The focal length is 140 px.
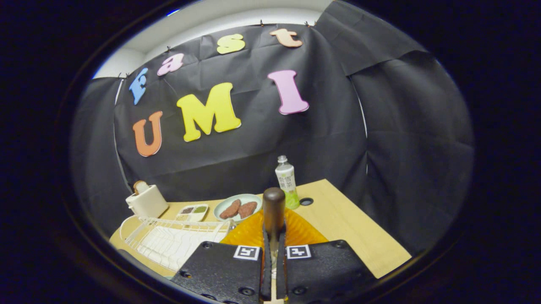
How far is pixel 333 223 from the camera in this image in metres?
0.302

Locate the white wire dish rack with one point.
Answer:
(169, 241)

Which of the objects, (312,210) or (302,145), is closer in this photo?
(312,210)

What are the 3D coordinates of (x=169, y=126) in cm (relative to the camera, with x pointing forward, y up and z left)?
(61.3, 19.2, 62.2)

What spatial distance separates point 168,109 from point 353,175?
4.120ft

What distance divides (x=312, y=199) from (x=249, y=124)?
50.7cm

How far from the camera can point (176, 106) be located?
598mm

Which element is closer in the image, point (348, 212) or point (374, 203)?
point (348, 212)

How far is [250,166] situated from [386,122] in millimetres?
794

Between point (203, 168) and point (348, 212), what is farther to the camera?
point (203, 168)

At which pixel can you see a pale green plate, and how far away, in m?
(238, 207), 0.491 m

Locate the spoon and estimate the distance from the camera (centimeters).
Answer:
(274,208), 7.9 centimeters

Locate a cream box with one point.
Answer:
(146, 200)

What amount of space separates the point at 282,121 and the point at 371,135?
21.60 inches

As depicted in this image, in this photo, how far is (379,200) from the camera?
0.636 m

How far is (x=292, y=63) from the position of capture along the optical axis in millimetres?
641

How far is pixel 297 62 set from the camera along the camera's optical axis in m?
0.634

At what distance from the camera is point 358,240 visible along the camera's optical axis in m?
0.203

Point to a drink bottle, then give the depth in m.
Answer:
[286,181], 0.412 m

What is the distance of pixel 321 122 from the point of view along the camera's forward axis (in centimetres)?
71.2

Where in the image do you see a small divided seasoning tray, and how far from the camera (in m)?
(192,212), 0.477 m

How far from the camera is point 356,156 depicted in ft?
2.414

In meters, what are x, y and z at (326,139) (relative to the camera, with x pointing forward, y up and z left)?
(0.725, 0.100, -0.291)
